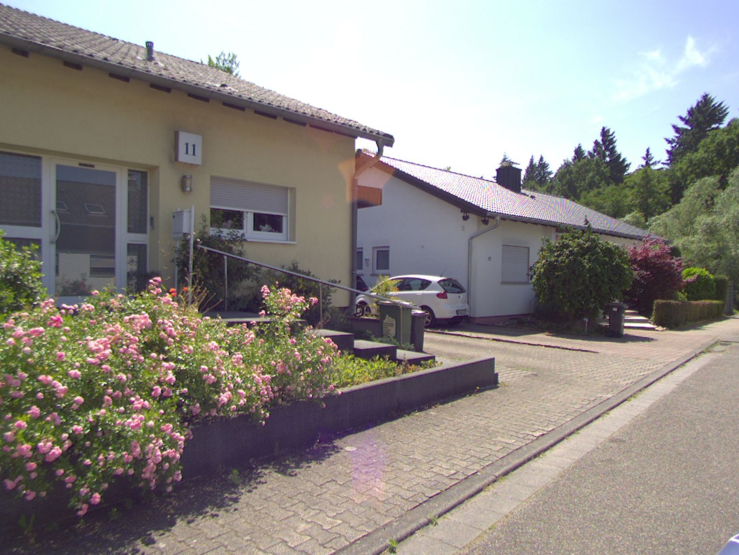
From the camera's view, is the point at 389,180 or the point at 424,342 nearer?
the point at 424,342

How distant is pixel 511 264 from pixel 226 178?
13112mm

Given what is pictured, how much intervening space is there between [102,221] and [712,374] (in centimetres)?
1012

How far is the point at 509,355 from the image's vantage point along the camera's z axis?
1102 cm

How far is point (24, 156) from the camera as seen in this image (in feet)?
21.9

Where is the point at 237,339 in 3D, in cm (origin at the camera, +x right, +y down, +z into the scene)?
(-122, 55, 473)

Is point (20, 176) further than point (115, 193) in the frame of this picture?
No

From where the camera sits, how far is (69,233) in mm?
6981

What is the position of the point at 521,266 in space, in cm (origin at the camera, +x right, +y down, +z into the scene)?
(553, -39, 1979)

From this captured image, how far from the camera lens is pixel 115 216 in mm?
7377

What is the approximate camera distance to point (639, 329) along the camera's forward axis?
17.5 meters

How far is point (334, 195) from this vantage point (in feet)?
32.8

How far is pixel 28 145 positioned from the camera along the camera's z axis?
248 inches

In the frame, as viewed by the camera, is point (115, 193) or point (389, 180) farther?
point (389, 180)

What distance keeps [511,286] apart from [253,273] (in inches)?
512

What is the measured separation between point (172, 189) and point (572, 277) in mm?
12120

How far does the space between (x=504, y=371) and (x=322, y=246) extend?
383cm

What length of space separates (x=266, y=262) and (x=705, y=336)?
13188mm

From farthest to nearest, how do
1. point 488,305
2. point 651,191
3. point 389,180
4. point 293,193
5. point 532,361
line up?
1. point 651,191
2. point 389,180
3. point 488,305
4. point 532,361
5. point 293,193

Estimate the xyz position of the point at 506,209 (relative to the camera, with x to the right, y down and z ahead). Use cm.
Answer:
(451, -218, 1790)

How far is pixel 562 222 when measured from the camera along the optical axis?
65.5 feet

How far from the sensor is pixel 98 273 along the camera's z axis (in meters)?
7.35

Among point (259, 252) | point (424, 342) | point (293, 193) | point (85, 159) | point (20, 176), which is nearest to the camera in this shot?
point (20, 176)
